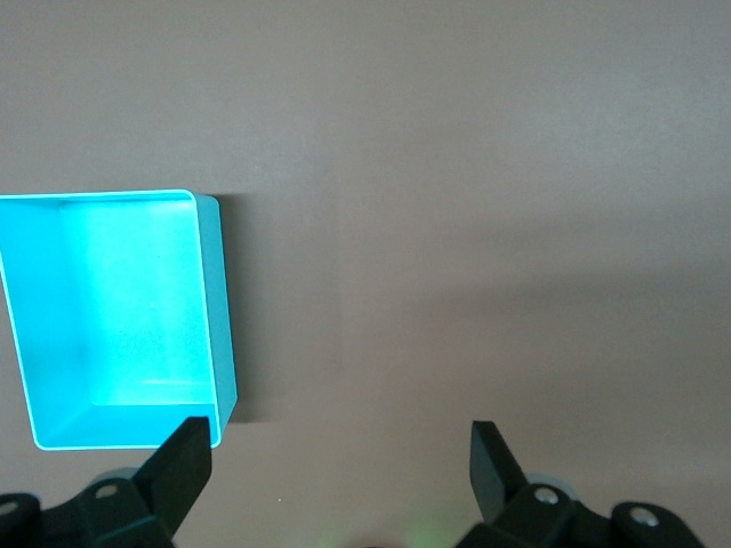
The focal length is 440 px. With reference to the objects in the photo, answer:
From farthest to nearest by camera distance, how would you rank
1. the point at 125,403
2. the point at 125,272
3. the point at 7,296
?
the point at 125,403 → the point at 125,272 → the point at 7,296

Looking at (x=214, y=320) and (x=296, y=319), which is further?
(x=296, y=319)

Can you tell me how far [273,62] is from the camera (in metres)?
0.558

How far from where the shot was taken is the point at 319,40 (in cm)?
55.3

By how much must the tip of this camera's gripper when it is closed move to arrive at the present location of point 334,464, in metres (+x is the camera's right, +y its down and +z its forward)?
(-0.043, 0.220, 0.507)

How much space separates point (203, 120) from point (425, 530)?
68.6 cm

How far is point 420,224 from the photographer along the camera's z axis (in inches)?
23.51

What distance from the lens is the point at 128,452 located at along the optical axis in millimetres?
672

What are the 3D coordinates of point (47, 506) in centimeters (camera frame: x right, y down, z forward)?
(-50.7, 35.9, 69.3)

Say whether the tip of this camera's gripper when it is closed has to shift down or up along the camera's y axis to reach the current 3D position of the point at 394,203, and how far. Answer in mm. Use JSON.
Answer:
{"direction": "up", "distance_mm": 163}

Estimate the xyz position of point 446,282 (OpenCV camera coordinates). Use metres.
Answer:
(0.106, 0.005, 0.613)

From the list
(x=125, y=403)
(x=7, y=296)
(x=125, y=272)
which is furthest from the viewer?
(x=125, y=403)

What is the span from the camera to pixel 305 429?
2.167ft

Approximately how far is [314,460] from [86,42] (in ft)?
2.129

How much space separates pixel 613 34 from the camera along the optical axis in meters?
0.547

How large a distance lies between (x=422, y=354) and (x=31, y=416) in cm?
51.2

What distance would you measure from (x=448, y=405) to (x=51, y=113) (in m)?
0.672

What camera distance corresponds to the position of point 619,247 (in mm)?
599

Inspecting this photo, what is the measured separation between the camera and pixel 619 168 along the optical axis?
57.9 cm

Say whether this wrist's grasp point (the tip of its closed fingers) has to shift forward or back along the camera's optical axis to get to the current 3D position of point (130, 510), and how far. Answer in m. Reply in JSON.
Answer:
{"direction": "back", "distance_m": 0.064}

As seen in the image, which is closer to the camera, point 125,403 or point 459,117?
point 459,117

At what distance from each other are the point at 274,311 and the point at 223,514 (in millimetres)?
347

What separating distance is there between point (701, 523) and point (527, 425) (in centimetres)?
32.7

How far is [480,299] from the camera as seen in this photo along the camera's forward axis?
24.29 inches

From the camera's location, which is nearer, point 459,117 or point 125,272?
point 459,117

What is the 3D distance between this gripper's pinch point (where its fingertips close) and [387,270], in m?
0.454

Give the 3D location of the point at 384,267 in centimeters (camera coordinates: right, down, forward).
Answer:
(2.1, -1.5, 61.0)
